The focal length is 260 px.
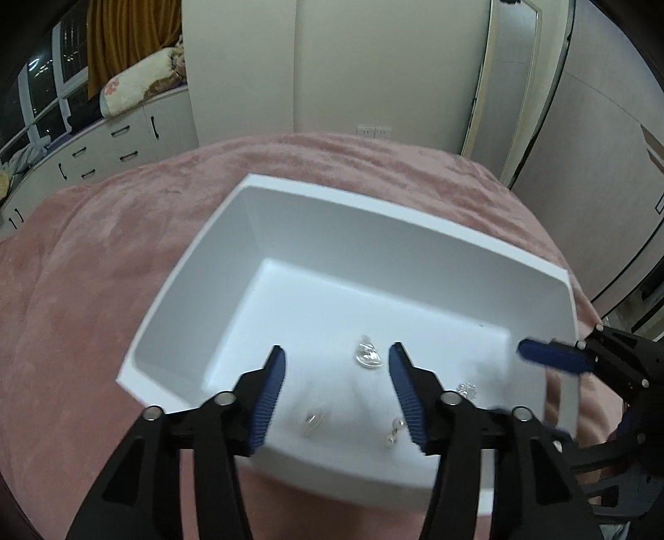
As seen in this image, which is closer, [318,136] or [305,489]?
[305,489]

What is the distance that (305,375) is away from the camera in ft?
0.671

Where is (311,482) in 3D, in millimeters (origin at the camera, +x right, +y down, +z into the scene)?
(-10, 85, 87)

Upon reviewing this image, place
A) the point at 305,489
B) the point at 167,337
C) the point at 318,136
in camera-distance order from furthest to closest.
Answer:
the point at 318,136 → the point at 167,337 → the point at 305,489

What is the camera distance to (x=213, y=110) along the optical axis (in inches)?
26.92

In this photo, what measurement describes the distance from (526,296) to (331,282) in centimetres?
18.6

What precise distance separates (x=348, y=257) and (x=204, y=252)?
118mm

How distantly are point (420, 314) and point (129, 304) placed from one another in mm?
312

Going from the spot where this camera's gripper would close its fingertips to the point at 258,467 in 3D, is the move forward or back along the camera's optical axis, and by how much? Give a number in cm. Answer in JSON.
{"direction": "back", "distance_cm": 4.2}

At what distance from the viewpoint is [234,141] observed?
0.399 metres

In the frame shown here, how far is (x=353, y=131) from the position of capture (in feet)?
3.247

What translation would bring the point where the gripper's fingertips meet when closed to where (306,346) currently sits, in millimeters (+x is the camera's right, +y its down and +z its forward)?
(-24, 18, 88)

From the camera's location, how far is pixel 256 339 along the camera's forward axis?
22.0 cm

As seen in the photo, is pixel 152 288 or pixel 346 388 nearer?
pixel 346 388

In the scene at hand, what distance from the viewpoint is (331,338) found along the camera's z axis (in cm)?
22.3

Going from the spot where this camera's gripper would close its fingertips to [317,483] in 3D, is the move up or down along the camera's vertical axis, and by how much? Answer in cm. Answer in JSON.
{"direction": "down", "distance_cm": 5.1}

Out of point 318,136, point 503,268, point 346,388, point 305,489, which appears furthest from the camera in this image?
point 318,136

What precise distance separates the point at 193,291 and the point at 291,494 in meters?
0.168

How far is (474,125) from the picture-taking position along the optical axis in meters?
0.899

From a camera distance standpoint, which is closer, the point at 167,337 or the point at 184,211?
the point at 167,337

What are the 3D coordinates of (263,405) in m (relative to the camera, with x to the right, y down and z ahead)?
(-0.025, 0.043, 0.083)

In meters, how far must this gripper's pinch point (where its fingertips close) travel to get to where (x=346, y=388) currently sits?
0.086

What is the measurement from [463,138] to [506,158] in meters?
0.341

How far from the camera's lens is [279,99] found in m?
0.720

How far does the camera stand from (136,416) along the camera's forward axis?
157 mm

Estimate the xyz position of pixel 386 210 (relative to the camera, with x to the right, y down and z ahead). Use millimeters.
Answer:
(37, -52, 169)

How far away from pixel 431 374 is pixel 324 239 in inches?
5.77
